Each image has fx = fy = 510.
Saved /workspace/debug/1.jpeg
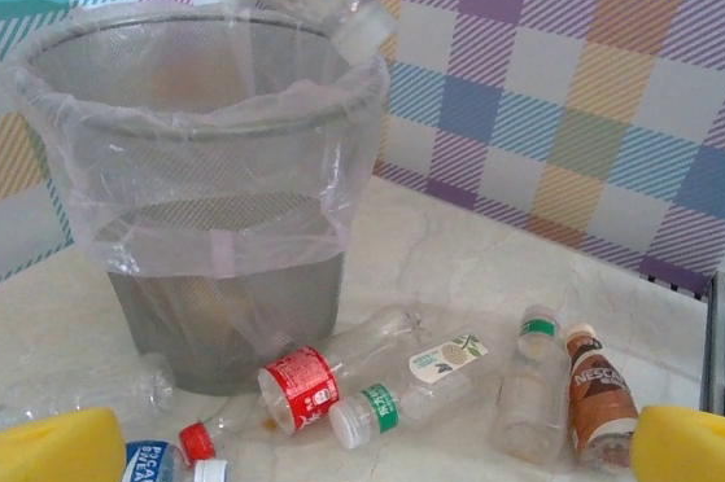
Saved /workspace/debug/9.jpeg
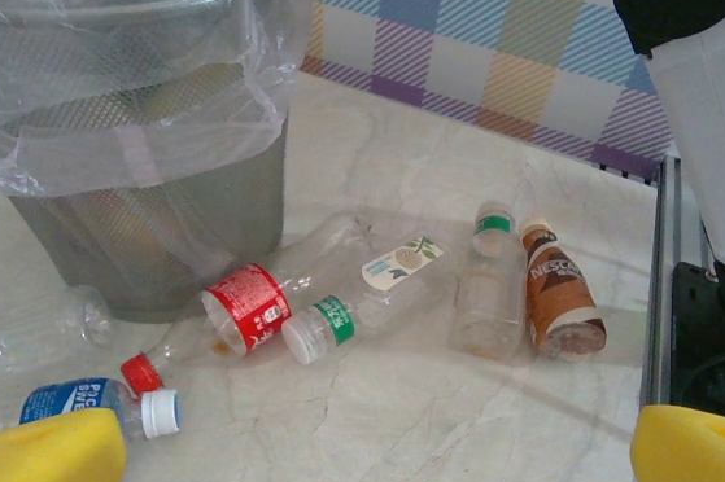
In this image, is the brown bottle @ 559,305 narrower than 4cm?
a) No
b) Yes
a)
